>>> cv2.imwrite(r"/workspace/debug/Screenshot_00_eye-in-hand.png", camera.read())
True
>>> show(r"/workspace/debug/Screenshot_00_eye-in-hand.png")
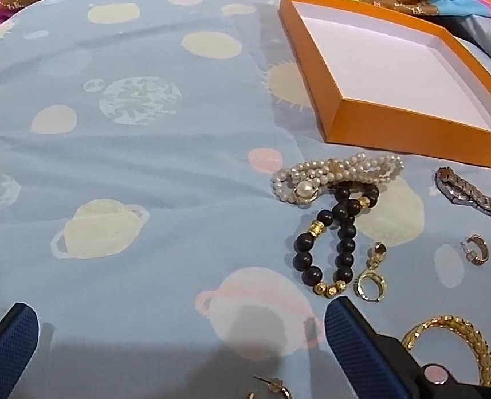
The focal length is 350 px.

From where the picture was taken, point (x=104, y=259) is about 0.139 m away.
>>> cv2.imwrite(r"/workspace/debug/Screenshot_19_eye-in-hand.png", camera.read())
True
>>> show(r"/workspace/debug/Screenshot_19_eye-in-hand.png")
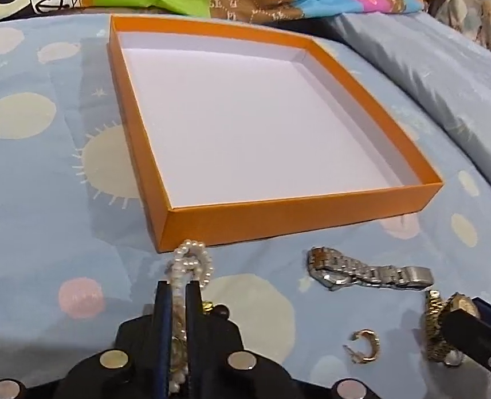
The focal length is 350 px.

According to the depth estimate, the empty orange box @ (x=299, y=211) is 0.175 m from the camera.
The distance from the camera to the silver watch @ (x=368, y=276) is 0.187 m.
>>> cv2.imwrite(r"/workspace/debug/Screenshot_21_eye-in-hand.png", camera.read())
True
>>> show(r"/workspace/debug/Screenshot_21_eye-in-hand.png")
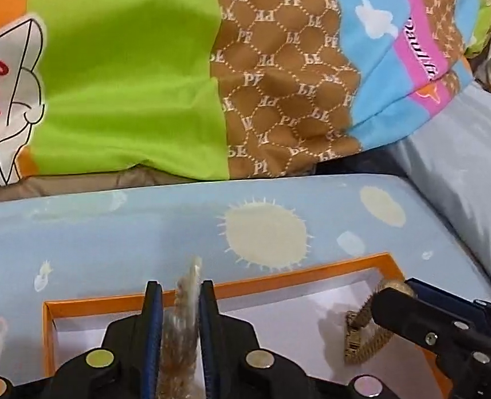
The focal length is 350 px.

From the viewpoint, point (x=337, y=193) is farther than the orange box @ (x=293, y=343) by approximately 0.117 m.
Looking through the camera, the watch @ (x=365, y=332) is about 0.194 m away.
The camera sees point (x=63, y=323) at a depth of 0.139 m.
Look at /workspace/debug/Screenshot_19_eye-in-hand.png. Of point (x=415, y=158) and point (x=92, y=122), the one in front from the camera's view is point (x=92, y=122).
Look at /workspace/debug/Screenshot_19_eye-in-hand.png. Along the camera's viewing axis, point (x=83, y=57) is 0.242 m out.
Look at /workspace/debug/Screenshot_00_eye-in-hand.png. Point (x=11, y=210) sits 0.144 m from the camera.
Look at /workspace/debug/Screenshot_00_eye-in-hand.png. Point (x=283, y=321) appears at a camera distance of 0.136 m.
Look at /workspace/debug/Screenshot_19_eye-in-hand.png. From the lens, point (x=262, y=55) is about 0.334 m away.
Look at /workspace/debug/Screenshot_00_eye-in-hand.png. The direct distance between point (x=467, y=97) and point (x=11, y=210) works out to 0.384 m.
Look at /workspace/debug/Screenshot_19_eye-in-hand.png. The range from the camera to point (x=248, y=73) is 0.302 m.
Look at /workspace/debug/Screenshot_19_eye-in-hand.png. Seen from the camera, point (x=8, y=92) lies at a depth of 0.192 m.
